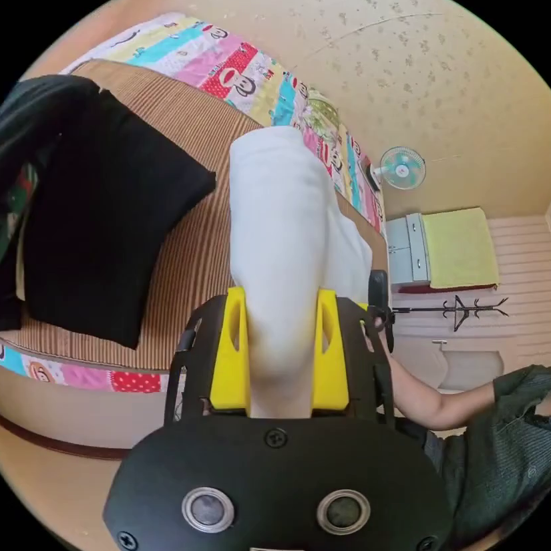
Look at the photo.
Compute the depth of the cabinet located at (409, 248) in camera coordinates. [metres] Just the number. 2.1
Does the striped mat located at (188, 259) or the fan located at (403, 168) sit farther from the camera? fan
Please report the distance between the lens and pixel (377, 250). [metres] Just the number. 1.3
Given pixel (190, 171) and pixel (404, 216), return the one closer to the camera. pixel (190, 171)
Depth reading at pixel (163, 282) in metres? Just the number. 0.4
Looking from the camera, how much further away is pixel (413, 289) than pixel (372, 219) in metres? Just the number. 0.9
